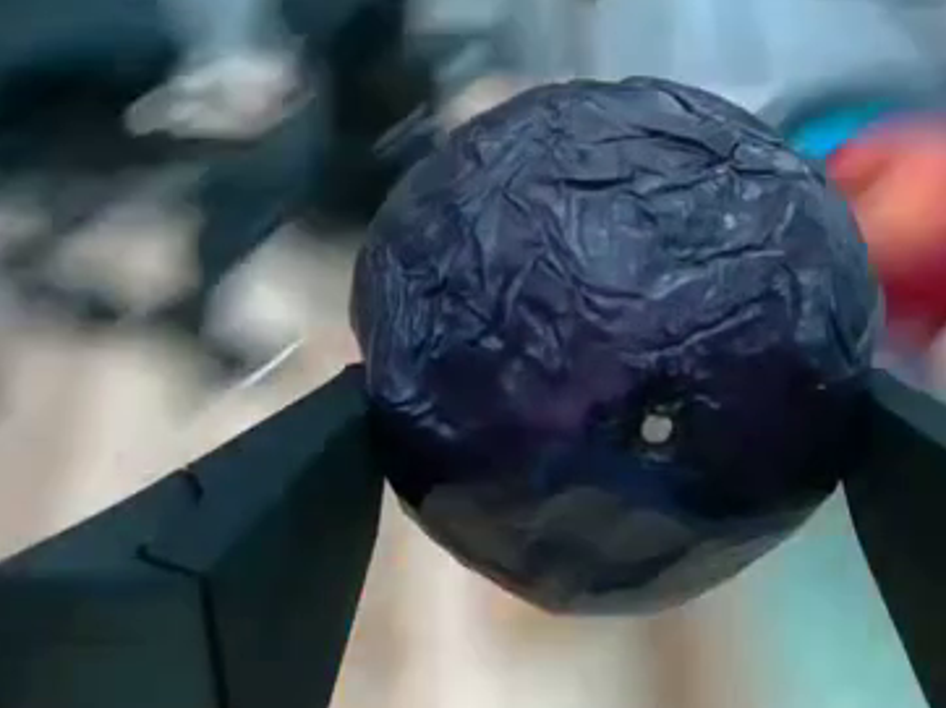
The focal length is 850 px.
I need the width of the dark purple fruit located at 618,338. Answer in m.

Looks like 0.057 metres.

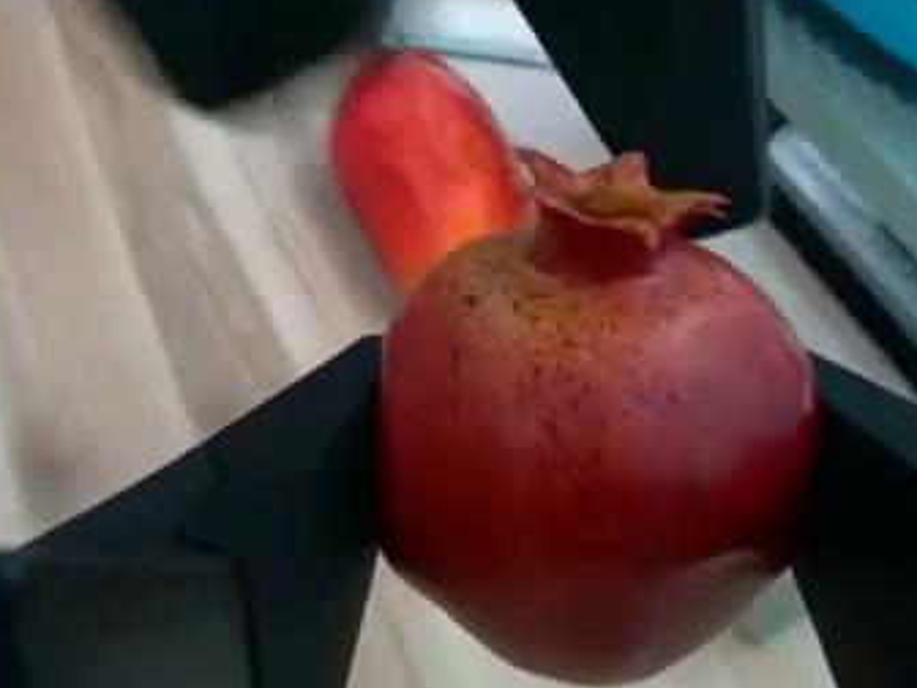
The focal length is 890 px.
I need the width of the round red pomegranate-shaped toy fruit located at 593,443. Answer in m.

Looks like 0.044 metres.

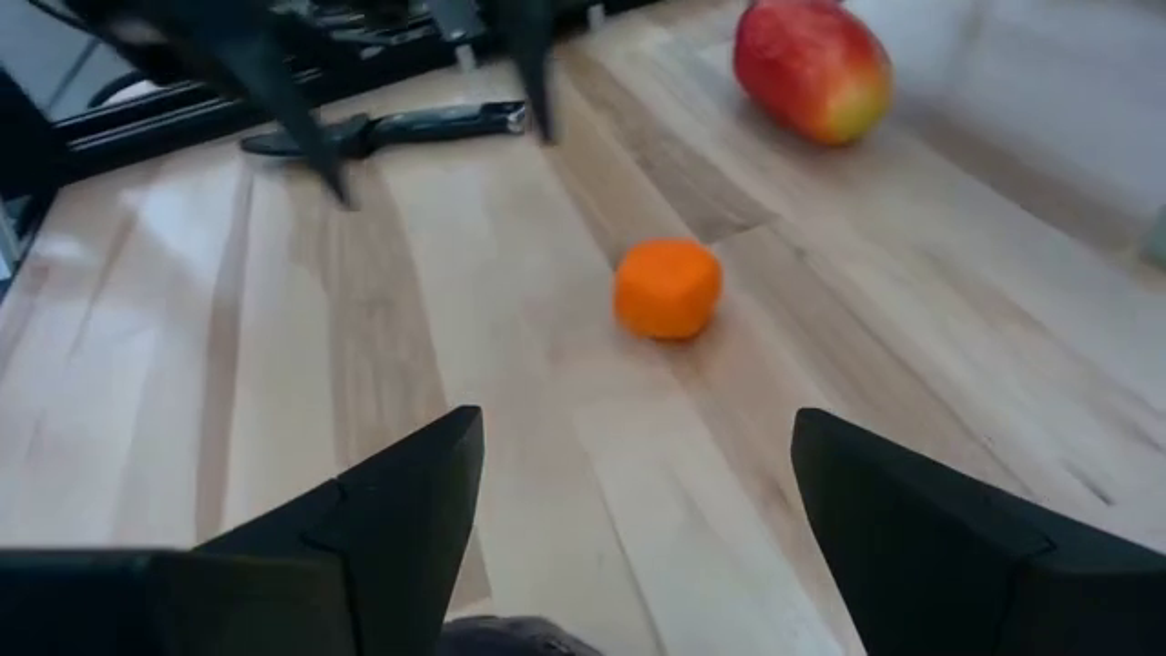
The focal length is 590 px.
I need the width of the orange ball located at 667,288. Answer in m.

Looks like 0.041 metres.

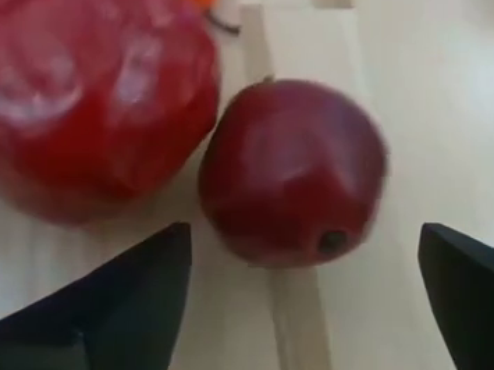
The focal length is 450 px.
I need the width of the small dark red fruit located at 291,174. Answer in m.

Looks like 0.040 metres.

